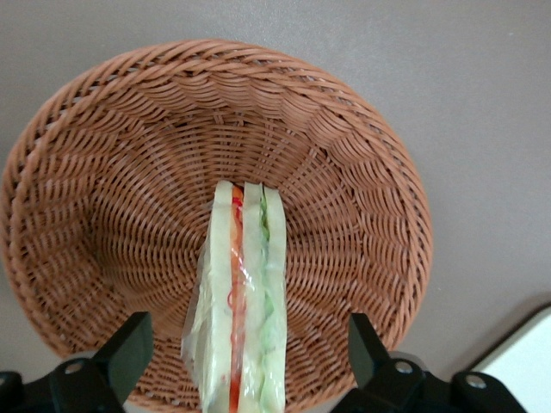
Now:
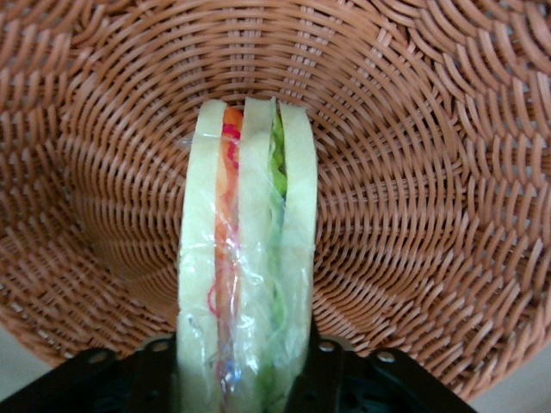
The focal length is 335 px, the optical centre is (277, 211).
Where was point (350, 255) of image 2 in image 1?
[291, 282]
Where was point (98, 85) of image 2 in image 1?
[129, 163]
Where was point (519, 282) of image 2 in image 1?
[389, 299]
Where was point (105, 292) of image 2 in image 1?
[108, 306]
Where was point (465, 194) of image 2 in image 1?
[361, 244]
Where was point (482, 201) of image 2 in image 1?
[371, 250]
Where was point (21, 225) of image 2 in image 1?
[58, 254]
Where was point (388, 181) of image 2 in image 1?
[315, 234]
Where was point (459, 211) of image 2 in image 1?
[359, 254]
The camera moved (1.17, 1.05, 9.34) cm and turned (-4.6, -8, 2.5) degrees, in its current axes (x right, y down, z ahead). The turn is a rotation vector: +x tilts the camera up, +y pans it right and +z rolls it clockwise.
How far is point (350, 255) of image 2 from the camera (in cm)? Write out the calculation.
Match in image 1: (291, 282)
Lens distortion: small
Corrected for the turn = (291, 282) rotated by (4.6, 8, -2.5) degrees = (340, 253)
Parallax in x = 340 - 350 = -10 px
Pixels from centre = 340 - 277 = 63 px
Depth = (focal length * move right - pixels from centre * move ahead) / parallax = (335 * 1.17 - 63 * 9.34) / (-10) = (391.95 - 588.42) / (-10) = -196.47 / (-10) = 19.6 cm
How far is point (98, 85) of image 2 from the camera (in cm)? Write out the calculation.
Match in image 1: (129, 163)
Lens distortion: small
Corrected for the turn = (129, 163) rotated by (4.6, 8, -2.5) degrees = (178, 144)
Parallax in x = 178 - 98 = 80 px
Pixels from centre = 178 - 277 = -99 px
Depth = (focal length * move right - pixels from centre * move ahead) / parallax = (335 * 1.17 - (-99) * 9.34) / 80 = (391.95 - (-924.66)) / 80 = 1316.61 / 80 = 16.5 cm
